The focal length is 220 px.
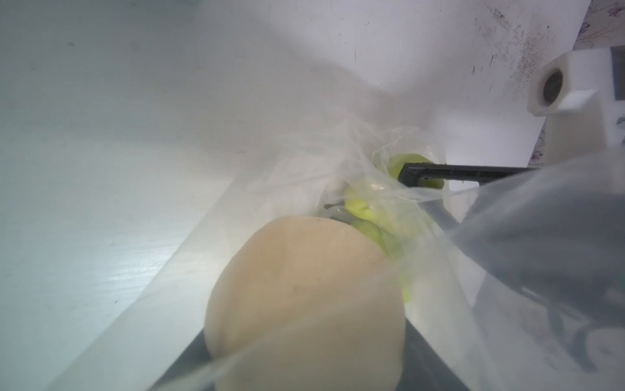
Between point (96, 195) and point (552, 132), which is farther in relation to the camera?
point (552, 132)

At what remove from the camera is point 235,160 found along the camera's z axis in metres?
0.159

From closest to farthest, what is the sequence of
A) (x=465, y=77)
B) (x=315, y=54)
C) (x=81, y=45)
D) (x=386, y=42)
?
(x=81, y=45) < (x=315, y=54) < (x=386, y=42) < (x=465, y=77)

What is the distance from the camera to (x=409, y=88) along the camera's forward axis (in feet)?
0.732

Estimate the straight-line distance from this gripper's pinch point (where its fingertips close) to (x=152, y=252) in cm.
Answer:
12.0

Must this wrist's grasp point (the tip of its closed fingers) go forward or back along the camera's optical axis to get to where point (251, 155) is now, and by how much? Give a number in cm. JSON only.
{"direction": "forward", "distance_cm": 6.8}

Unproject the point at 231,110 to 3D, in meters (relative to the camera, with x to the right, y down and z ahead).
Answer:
(-0.052, -0.052, 0.148)

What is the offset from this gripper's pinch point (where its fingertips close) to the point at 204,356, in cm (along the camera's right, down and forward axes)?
(-3.4, 0.0, -2.4)

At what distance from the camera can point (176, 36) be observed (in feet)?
0.408

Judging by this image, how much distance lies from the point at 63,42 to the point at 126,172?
0.063 metres

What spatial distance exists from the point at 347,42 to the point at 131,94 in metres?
0.154

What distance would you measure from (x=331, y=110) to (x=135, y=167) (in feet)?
0.471

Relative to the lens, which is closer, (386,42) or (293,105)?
(293,105)

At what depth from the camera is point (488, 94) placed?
0.300m

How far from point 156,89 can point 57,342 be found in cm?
16.0

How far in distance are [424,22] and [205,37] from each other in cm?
20.3

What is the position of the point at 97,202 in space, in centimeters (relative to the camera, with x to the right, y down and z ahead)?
(-12.3, 0.5, 12.7)

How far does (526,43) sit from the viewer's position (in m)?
0.312

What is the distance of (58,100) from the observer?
0.109 metres

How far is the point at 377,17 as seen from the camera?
0.602 feet

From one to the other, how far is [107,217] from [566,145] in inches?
11.56

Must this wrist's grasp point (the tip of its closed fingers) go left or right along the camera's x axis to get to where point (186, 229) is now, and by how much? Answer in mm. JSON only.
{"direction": "left", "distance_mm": 87}

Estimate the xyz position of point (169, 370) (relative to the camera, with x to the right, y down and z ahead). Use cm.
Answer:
(-4.5, 5.4, 7.1)

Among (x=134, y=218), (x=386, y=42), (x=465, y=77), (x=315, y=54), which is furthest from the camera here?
(x=465, y=77)

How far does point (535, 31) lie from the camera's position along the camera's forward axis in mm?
316

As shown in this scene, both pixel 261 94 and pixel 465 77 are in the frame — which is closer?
pixel 261 94

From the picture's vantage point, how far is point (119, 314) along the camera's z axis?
150 mm
